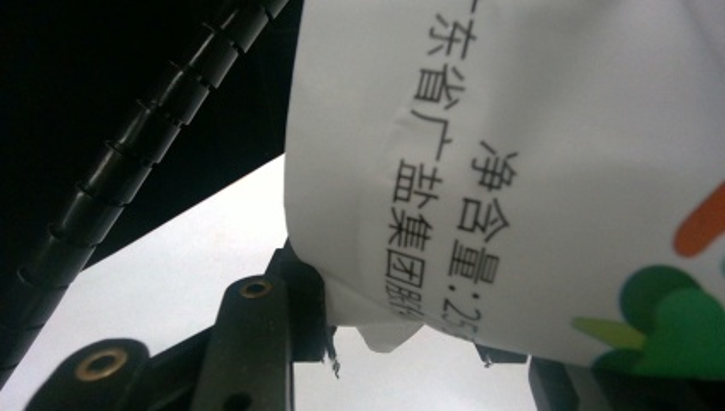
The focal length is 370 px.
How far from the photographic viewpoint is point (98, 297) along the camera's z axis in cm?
31.7

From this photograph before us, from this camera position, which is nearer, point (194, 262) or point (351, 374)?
point (351, 374)

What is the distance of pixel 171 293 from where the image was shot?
1.026 feet

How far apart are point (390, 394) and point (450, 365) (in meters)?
0.041

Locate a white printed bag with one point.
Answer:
(529, 172)

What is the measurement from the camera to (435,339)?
9.64 inches

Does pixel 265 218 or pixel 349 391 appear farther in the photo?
pixel 265 218

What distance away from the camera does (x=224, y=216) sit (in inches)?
16.75

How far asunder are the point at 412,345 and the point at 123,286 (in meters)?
0.259

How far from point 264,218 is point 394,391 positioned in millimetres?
251

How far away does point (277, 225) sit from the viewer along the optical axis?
39.6cm

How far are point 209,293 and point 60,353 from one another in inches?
4.16

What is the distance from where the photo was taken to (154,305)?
30.2cm

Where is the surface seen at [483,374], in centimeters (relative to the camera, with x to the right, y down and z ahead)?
(7.2, 10.0, 21.9)

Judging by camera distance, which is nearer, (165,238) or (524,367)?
(524,367)

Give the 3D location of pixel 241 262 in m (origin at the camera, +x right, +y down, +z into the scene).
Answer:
(-0.110, 0.053, 0.342)

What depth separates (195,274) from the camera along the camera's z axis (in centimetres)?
33.4

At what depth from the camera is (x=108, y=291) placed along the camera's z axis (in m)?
0.322
